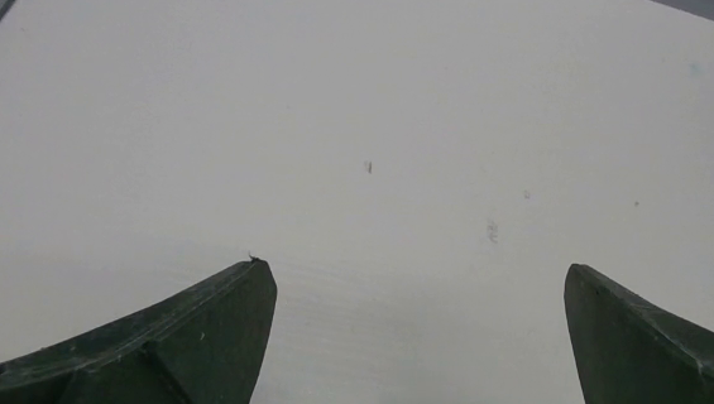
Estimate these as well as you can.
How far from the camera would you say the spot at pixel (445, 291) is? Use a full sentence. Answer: The spot at pixel (445, 291) is at a depth of 26.4 cm.
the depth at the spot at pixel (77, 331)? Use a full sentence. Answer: The spot at pixel (77, 331) lies at roughly 22.9 cm from the camera.
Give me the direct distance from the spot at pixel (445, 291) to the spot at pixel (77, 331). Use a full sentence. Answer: The straight-line distance between the spot at pixel (445, 291) and the spot at pixel (77, 331) is 15.5 cm.
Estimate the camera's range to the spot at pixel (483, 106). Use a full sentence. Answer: Looking through the camera, the spot at pixel (483, 106) is about 33.6 cm away.
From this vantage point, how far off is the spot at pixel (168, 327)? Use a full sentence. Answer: The depth at the spot at pixel (168, 327) is 10.0 cm.
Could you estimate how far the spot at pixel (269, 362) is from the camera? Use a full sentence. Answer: From the viewpoint of this photo, the spot at pixel (269, 362) is 23.4 cm away.
